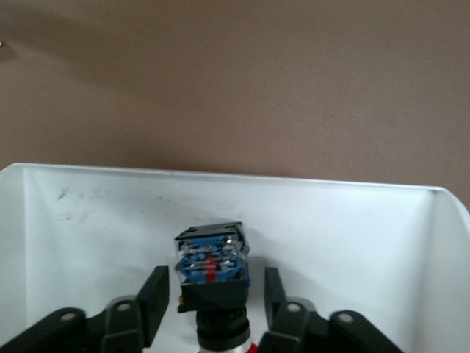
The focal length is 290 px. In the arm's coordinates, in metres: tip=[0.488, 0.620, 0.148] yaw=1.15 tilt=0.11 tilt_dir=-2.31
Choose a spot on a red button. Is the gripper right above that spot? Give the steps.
Red button: pixel (211, 282)
Spot straight below the gripper: (218, 281)
Gap right in the image: about -0.003 m
Gap up in the image: about 0.003 m
Image right, in the arm's axes = (cos(yaw), sin(yaw)) = (cos(1.15), sin(1.15)) = (0.408, 0.913)
Image up, in the arm's axes = (-sin(yaw), cos(yaw)) = (-0.913, 0.408)
Move = gap right * image right + gap up * image up = -0.003 * (0.408, 0.913) + 0.003 * (-0.913, 0.408) = (-0.004, -0.002) m
Goal = tip + move = (0.488, 0.620) + (-0.004, -0.002) = (0.484, 0.618) m
Length of the move = sqrt((-0.004)^2 + (-0.002)^2) = 0.004 m
Lined up (within 0.02 m)? 0.004 < 0.02, so yes
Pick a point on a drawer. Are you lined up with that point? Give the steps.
Drawer: pixel (109, 213)
Spot straight below the gripper: (218, 281)
Gap right in the image: about -0.093 m
Gap up in the image: about 0.029 m
Image right, in the arm's axes = (cos(yaw), sin(yaw)) = (cos(1.15), sin(1.15)) = (0.408, 0.913)
Image up, in the arm's axes = (-sin(yaw), cos(yaw)) = (-0.913, 0.408)
Move = gap right * image right + gap up * image up = -0.093 * (0.408, 0.913) + 0.029 * (-0.913, 0.408) = (-0.064, -0.073) m
Goal = tip + move = (0.488, 0.620) + (-0.064, -0.073) = (0.424, 0.547) m
Length of the move = sqrt((-0.064)^2 + (-0.073)^2) = 0.097 m
Lined up (within 0.02 m)? 0.097 >= 0.02, so no
